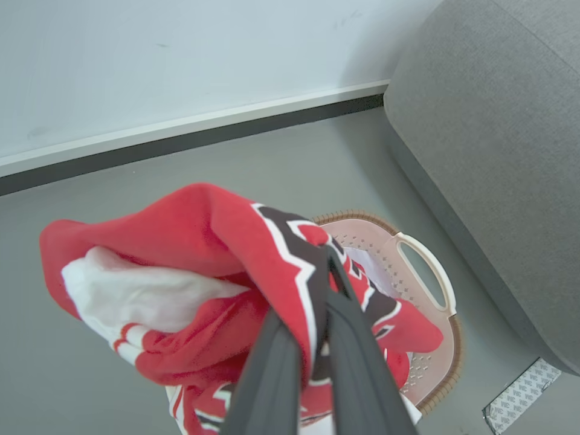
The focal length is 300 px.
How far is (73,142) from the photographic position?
478 millimetres

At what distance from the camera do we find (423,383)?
31.3cm

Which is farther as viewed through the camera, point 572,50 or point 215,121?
point 215,121

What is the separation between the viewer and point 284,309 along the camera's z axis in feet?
0.233

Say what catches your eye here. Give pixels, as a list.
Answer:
- basket (431, 266)
- red jersey (204, 229)

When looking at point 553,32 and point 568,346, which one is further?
point 568,346

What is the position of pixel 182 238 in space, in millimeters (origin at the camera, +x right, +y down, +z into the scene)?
(-36, 7, 103)

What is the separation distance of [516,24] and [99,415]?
0.705 meters

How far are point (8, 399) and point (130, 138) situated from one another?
0.399m

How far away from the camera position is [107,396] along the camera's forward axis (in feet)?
1.229

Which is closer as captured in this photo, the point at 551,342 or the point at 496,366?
the point at 551,342

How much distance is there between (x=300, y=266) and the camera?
0.264ft

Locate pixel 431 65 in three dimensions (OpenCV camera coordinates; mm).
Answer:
(208, -225, 427)

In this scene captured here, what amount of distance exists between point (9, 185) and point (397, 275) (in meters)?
0.619

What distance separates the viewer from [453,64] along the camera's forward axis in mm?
396

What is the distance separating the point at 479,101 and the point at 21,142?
0.648 meters

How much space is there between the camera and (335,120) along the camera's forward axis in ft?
2.233

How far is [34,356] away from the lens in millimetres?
386
